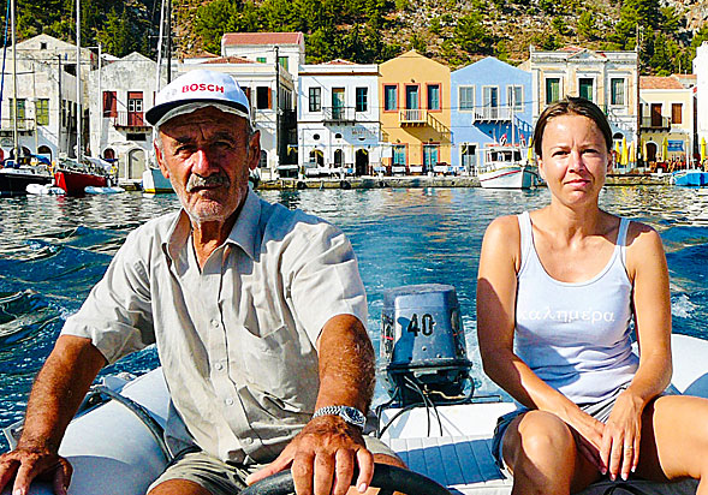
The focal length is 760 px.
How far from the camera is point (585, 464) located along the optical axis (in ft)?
6.86

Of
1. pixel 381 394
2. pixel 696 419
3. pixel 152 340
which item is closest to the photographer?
pixel 696 419

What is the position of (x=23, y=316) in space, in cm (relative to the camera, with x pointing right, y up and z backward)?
(-288, -60, -688)

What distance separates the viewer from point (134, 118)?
3730 centimetres

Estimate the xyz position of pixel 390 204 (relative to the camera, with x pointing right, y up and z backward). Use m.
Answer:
(1.01, 1.20, -21.23)

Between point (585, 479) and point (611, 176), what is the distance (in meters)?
33.3

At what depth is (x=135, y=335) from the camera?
2.20m

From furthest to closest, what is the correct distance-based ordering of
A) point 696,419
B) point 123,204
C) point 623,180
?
point 623,180
point 123,204
point 696,419

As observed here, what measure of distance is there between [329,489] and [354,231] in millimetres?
12365

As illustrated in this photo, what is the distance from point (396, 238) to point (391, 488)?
10737 millimetres

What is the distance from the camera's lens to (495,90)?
3828 centimetres

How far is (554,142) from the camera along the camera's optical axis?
7.58ft

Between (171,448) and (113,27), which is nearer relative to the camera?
(171,448)

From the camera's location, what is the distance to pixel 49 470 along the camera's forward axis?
1.93 metres

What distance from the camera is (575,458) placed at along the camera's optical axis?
79.3 inches

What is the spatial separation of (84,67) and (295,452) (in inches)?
1724

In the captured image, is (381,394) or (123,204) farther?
(123,204)

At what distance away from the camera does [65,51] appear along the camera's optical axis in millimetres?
43993

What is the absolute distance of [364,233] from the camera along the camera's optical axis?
1335 cm

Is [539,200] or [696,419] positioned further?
[539,200]

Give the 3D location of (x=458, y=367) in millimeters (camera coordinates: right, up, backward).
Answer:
(468, -534, -3410)

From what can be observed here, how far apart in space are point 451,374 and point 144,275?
1691 mm

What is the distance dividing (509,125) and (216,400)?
38231 millimetres
